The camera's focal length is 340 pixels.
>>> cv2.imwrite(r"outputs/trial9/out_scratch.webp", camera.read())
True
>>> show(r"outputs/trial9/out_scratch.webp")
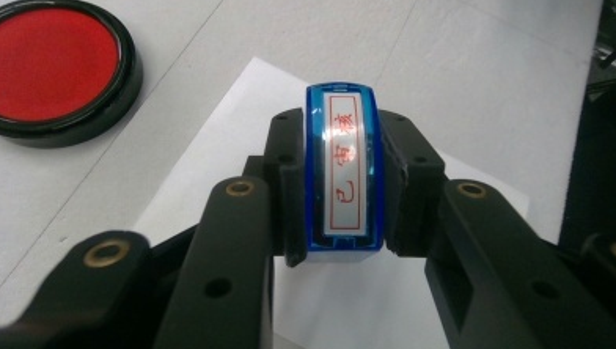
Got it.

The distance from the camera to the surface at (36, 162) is 14.1cm.
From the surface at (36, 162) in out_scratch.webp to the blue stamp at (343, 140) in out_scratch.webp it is 12.9cm.
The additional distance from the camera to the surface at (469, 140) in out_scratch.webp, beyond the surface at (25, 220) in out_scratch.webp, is 3.4cm.
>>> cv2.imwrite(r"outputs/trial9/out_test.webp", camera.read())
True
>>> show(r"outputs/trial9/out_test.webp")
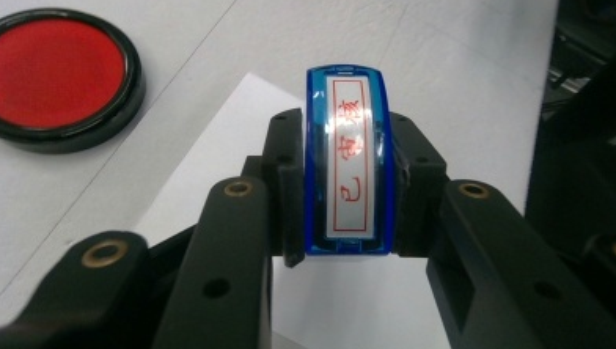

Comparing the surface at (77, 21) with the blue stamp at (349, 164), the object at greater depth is the surface at (77, 21).
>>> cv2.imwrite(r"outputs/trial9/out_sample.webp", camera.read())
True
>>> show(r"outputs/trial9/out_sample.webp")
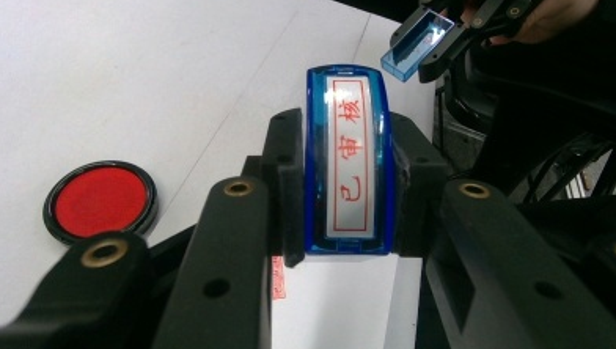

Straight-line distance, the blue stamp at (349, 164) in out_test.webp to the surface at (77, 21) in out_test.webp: 15.0cm.
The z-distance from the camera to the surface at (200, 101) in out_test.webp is 17.0cm.
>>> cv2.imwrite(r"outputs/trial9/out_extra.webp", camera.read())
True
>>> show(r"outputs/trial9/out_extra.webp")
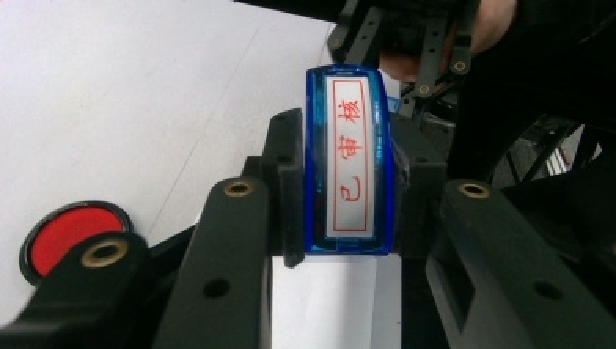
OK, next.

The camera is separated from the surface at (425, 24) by 19.7cm.
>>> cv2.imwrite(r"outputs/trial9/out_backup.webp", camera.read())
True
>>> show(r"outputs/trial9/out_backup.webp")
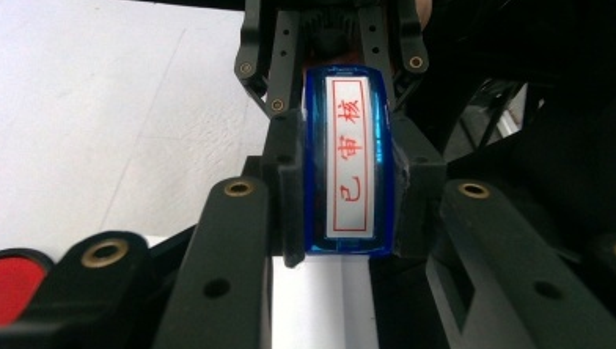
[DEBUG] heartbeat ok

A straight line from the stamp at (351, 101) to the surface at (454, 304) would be 6.1cm long.
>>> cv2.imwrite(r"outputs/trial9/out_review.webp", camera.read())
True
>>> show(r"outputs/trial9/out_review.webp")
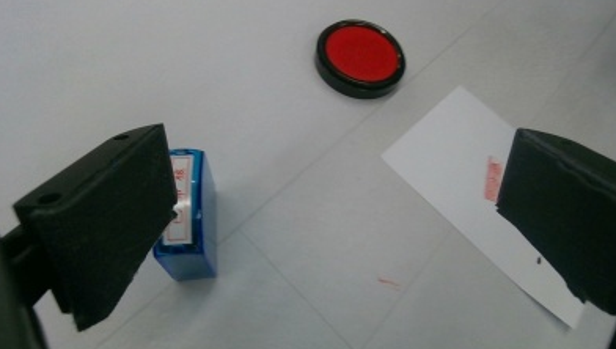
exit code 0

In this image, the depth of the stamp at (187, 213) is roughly 13.6cm.
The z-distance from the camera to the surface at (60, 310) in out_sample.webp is 4.9cm.
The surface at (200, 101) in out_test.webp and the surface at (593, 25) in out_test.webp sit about 79.1cm from each other.
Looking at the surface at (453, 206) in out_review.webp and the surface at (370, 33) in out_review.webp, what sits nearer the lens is the surface at (453, 206) in out_review.webp.
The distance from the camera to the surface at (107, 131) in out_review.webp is 20.5cm.
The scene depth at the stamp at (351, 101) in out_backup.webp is 10.3cm.
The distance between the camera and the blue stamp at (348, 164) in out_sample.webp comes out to 9.6cm.
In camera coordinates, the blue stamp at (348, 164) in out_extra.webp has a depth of 9.7cm.
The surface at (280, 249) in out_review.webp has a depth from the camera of 19.1cm.
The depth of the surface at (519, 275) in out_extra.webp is 5.5cm.
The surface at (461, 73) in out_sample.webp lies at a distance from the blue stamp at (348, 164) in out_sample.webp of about 88.0cm.
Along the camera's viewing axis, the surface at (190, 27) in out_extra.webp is 43.8cm out.
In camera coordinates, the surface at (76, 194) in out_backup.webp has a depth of 26.7cm.
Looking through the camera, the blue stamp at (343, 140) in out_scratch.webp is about 9.7cm away.
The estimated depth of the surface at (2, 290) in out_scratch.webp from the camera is 12.5cm.
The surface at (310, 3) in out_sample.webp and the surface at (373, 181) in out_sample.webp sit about 43.7cm from each other.
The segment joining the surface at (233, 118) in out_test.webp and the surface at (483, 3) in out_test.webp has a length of 20.1cm.
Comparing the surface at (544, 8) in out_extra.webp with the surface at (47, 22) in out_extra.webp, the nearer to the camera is the surface at (544, 8) in out_extra.webp.
